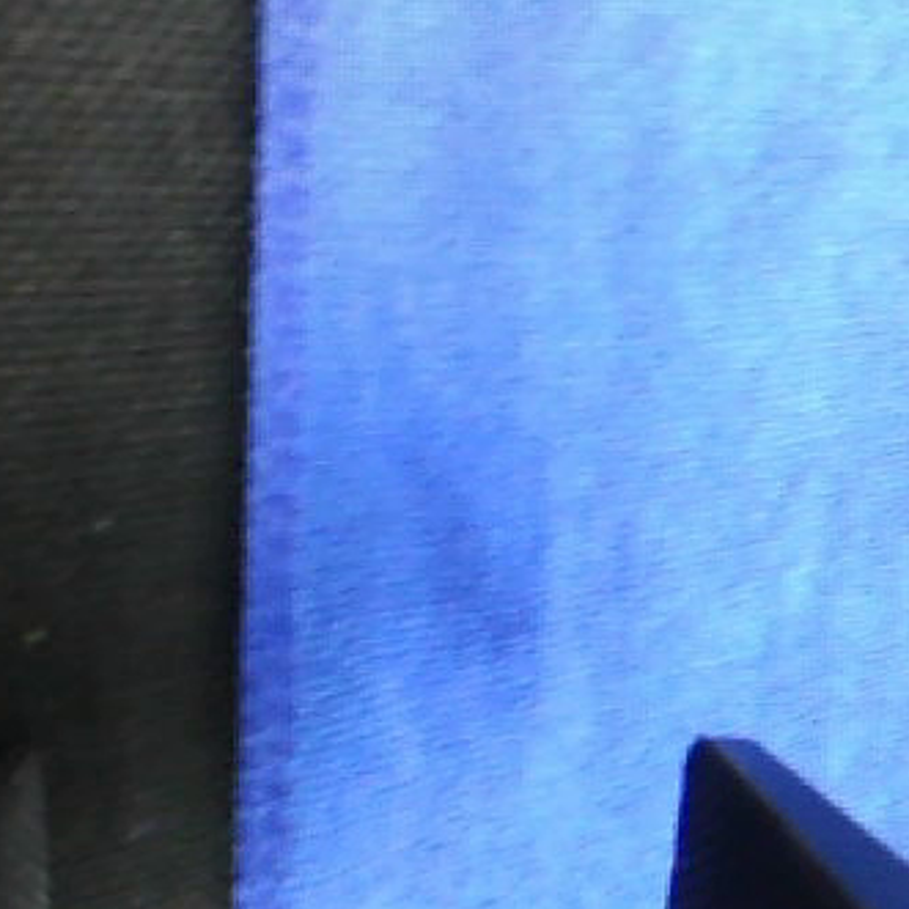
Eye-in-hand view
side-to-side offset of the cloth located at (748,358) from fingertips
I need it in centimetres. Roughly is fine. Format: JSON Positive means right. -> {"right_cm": 5}
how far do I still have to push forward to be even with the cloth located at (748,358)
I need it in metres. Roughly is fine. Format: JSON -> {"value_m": 0.05}
